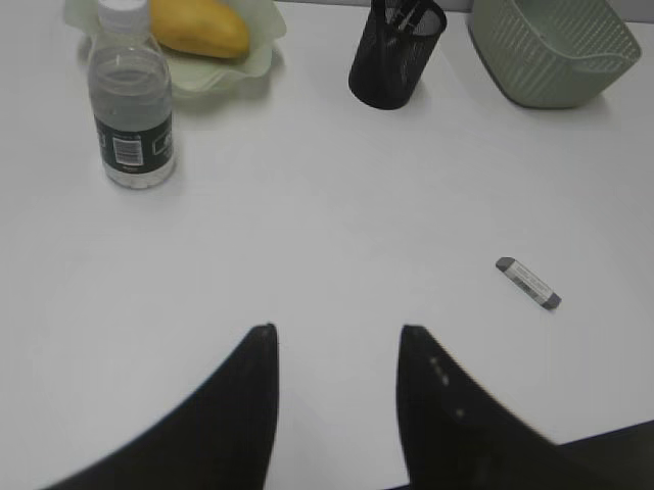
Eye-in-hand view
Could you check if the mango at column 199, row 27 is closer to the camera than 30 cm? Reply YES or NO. NO
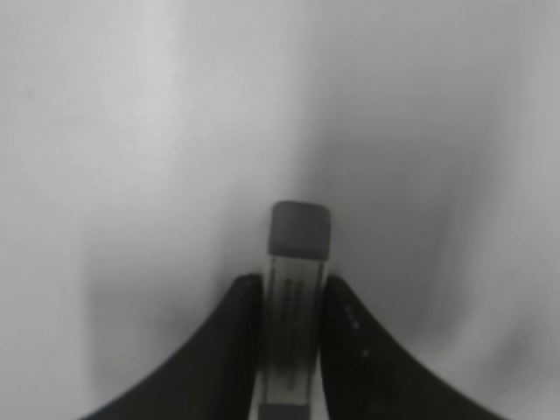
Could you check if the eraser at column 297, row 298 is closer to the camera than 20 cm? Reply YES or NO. YES
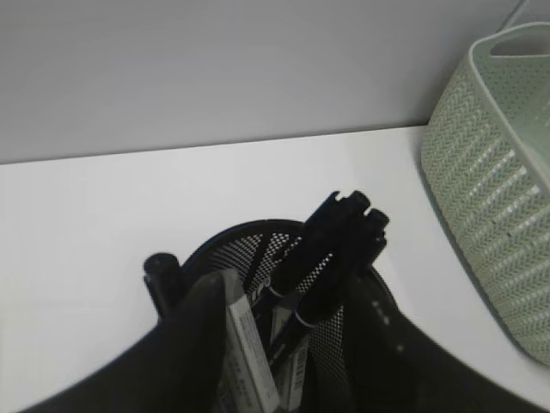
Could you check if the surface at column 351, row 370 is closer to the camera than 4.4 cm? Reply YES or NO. NO
